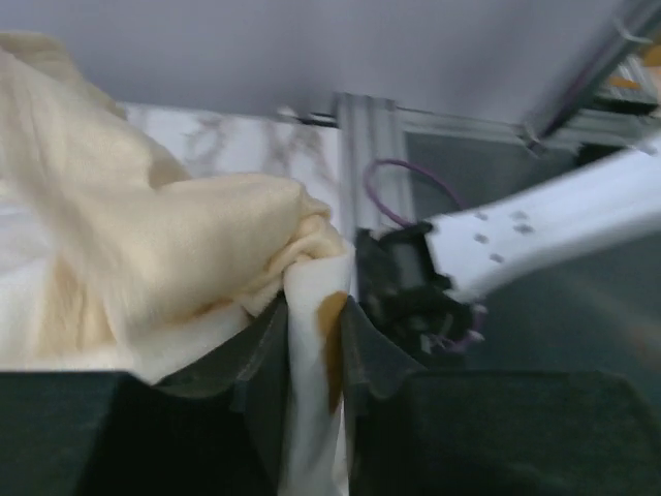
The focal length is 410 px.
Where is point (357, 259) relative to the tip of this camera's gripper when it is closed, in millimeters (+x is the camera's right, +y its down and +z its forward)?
(27, -13, 192)

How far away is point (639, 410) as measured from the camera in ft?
0.103

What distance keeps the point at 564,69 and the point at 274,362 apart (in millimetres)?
576

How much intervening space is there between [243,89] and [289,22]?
0.375 ft

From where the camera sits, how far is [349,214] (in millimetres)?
489

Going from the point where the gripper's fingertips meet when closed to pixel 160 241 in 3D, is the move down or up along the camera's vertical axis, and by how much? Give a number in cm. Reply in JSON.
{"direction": "up", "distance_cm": 2.3}

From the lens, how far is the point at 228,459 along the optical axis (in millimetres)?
63

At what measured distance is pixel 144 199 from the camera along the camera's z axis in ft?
0.446

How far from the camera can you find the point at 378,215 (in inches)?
19.36

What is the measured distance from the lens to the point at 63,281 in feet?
0.472

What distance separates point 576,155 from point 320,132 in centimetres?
38.6

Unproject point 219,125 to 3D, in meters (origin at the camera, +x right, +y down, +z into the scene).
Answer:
(-0.143, -0.160, 0.506)

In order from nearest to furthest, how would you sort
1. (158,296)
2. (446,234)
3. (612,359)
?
(158,296)
(446,234)
(612,359)

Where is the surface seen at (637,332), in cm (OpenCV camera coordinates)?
(37.3, 9.7, 49.1)

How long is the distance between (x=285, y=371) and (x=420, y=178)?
44.3 cm

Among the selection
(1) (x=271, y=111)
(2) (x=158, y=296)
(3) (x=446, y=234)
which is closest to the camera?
(2) (x=158, y=296)

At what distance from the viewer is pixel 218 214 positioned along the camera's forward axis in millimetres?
132

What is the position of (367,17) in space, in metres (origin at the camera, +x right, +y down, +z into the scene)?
(0.037, -0.266, 0.452)

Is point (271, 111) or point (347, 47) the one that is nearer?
point (347, 47)

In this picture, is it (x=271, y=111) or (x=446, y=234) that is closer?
(x=446, y=234)

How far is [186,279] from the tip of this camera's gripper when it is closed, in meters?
0.047

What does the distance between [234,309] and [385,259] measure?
0.197 m

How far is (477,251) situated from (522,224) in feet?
0.114

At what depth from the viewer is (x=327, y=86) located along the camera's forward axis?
0.540 meters

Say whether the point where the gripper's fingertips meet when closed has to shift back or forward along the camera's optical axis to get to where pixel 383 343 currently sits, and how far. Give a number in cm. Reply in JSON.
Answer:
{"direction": "back", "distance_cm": 5.2}

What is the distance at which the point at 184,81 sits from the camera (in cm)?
51.7

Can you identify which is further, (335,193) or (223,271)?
(335,193)
